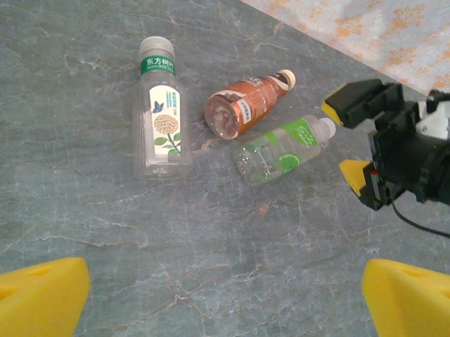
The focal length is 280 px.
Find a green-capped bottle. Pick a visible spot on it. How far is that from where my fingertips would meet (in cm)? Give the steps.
Where the fingertips would meet: pixel (225, 271), depth ≈ 9.4 cm
Green-capped bottle: pixel (162, 133), depth ≈ 27.4 cm
Ahead = object depth - fingertip depth = 27.4 - 9.4 = 18.0 cm
Right of the fingertips ≈ -6.0 cm
Down from the fingertips ≈ -7.1 cm
Distance = sqrt(ahead^2 + right^2 + down^2) = sqrt(18.0^2 + (-6.0)^2 + (-7.1)^2) = 20.3 cm
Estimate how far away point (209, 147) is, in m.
0.360
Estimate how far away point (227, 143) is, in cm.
37.2
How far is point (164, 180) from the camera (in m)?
0.322
